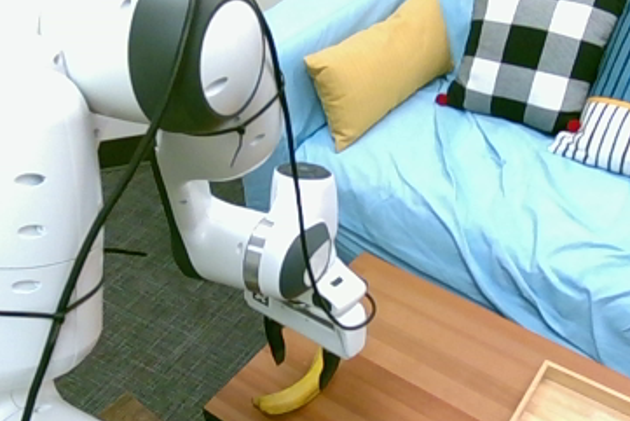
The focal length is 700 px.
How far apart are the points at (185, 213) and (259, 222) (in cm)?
8.9
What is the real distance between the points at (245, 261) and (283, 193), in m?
0.097
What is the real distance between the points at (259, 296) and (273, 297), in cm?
2.9
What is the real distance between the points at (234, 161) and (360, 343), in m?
0.407
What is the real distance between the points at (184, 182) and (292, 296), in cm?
19.6
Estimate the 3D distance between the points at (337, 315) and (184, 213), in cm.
25.4
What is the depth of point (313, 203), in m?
0.845
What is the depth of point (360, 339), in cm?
96.8
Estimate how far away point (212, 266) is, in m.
0.832
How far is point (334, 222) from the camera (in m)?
0.899
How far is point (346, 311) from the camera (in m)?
0.936
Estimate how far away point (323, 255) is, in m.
0.849
